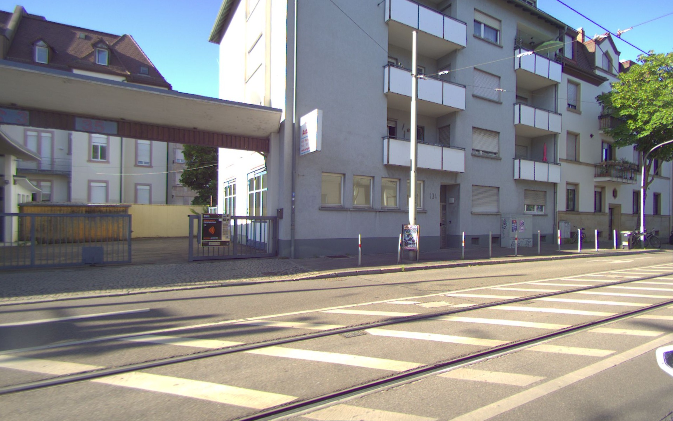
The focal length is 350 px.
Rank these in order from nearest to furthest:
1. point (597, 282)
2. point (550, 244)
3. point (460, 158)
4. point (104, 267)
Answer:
1. point (597, 282)
2. point (104, 267)
3. point (460, 158)
4. point (550, 244)

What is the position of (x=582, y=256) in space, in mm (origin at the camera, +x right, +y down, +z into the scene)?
(10253, 1747, 14567)

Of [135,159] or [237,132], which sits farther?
[135,159]

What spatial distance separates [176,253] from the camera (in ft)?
40.2

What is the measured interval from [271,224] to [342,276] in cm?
396

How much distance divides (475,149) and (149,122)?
47.7ft

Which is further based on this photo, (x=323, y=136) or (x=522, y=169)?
(x=522, y=169)

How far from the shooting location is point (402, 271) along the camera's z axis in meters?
10.1

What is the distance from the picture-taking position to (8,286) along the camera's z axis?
7.25 meters

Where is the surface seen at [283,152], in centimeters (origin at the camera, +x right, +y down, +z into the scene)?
(-199, -207, 1222)

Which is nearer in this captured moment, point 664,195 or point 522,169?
point 522,169

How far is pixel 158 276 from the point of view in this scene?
8.54 meters

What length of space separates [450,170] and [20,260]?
16419 millimetres

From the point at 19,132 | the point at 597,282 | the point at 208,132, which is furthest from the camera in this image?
the point at 19,132

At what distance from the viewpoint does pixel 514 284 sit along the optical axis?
25.5 feet

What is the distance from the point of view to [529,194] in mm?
19813

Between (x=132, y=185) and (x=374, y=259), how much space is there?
2733cm

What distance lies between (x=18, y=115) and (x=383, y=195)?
1487cm

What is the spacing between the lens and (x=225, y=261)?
1070 cm

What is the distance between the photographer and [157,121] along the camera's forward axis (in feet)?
35.9

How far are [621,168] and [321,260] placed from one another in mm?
25821

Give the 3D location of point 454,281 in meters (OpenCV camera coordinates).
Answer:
(2.78, 1.58, 8.29)

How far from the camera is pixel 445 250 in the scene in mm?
14764
